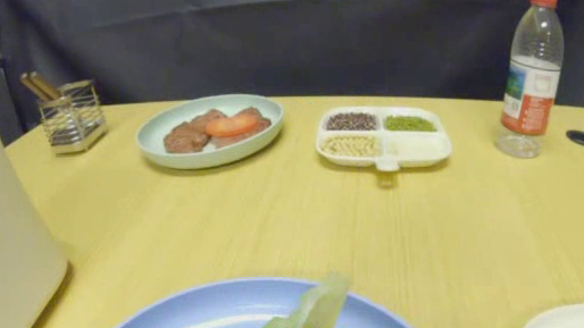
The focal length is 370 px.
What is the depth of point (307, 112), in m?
0.585
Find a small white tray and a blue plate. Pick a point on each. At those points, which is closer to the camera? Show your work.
Small white tray: pixel (408, 149), depth ≈ 41.7 cm
Blue plate: pixel (222, 311), depth ≈ 21.4 cm
Compare the depths: 21.4 < 41.7
Closer: blue plate
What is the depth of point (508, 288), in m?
0.233
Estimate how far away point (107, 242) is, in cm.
29.5
